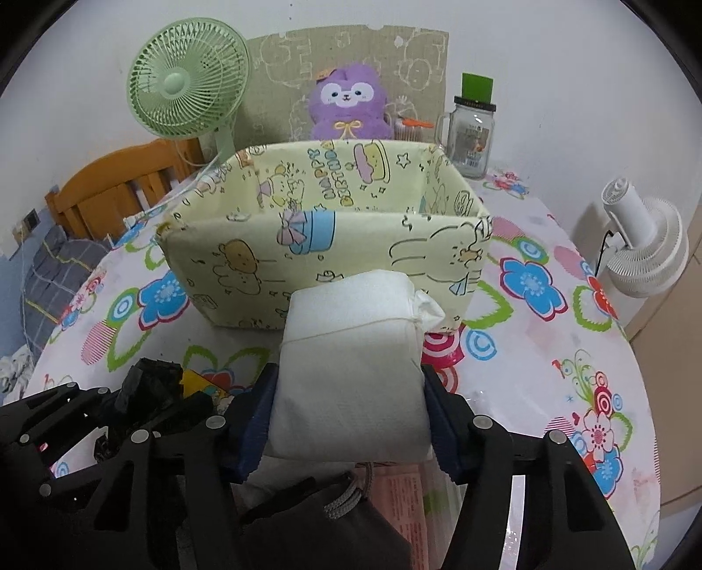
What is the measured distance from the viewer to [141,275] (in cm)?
25.8

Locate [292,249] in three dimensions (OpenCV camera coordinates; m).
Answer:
(-0.028, -0.025, 0.130)

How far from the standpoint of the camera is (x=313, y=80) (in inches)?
15.89

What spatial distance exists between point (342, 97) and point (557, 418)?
50.3 centimetres

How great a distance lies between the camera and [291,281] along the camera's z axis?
0.149 m

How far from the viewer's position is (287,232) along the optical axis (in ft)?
0.408

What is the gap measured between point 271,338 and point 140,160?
0.706m

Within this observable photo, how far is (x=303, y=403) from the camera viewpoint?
0.097 m

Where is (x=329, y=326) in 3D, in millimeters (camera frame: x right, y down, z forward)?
(-9, 12, 118)

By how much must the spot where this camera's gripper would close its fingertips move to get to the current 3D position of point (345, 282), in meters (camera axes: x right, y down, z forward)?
(-0.003, -0.045, 0.006)

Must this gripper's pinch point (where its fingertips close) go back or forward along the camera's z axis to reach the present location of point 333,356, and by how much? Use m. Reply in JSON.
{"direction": "back", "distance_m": 0.020}

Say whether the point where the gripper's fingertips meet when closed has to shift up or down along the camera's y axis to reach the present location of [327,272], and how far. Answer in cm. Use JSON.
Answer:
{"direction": "up", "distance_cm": 5.1}

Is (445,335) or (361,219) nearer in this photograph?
(361,219)

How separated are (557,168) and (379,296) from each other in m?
0.659

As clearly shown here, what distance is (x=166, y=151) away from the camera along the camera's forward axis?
47.5 centimetres

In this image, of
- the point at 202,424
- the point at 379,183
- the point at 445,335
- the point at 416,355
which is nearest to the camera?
the point at 202,424

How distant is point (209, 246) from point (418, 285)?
0.118 m

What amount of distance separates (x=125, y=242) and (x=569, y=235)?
1.021 meters

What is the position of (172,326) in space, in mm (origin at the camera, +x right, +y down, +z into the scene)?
(-160, 24, 206)

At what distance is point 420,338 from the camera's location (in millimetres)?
111

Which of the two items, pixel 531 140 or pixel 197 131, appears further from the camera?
pixel 531 140

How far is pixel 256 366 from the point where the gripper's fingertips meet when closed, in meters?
0.084

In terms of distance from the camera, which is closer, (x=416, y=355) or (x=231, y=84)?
(x=416, y=355)

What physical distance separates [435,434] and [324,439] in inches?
1.59

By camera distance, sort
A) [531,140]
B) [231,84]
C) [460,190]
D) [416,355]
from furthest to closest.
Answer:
[531,140] → [231,84] → [460,190] → [416,355]

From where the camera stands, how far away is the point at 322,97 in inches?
14.49

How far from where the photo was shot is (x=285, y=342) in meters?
0.121
